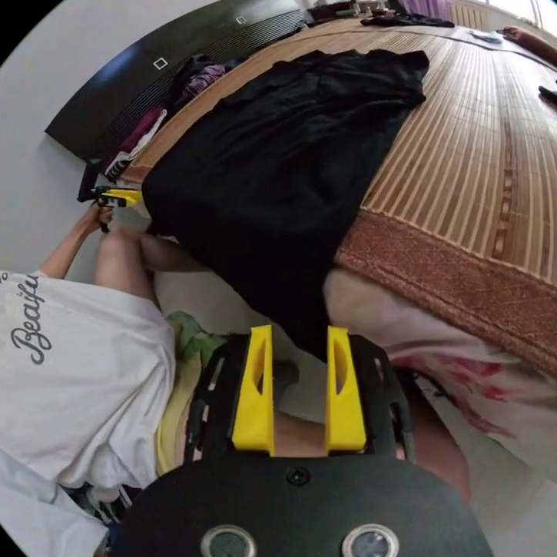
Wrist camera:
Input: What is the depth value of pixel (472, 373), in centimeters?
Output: 12.2 centimeters.
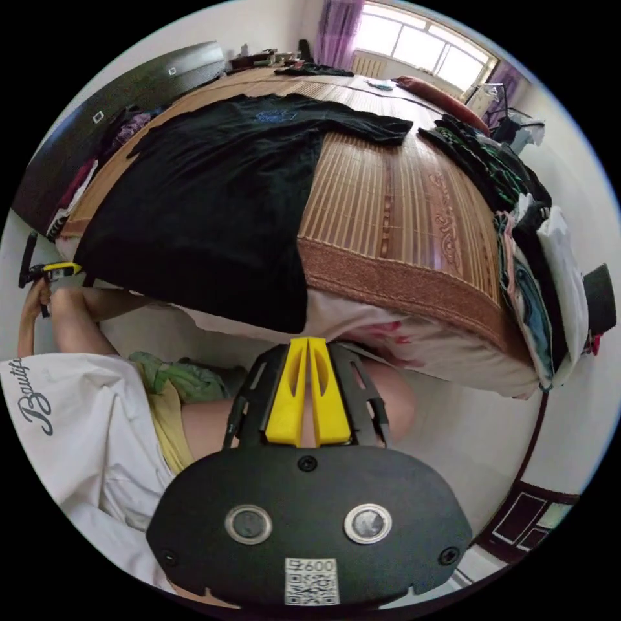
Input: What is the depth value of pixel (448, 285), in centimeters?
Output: 20.2 centimeters.
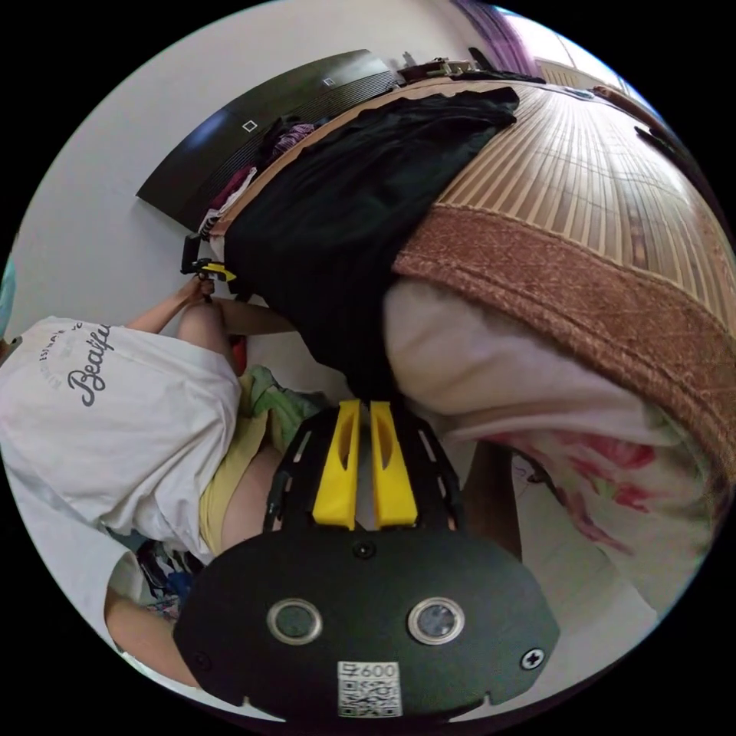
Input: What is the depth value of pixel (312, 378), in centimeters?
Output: 95.2 centimeters.
